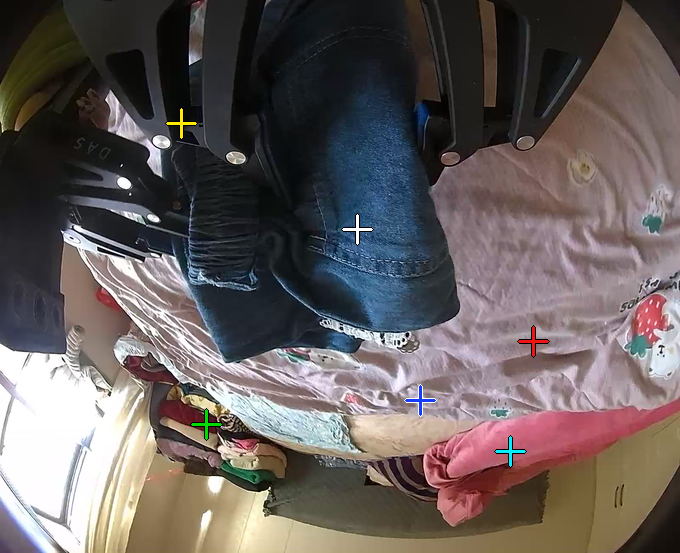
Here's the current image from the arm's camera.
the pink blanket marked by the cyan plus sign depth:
0.460 m
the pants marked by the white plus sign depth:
0.105 m
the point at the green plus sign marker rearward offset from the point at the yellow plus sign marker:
1.304 m
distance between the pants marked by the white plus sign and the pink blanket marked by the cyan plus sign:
0.744 m
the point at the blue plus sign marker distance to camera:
0.431 m
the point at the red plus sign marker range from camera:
0.254 m
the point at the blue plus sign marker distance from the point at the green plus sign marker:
1.608 m
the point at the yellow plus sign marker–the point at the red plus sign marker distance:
0.373 m
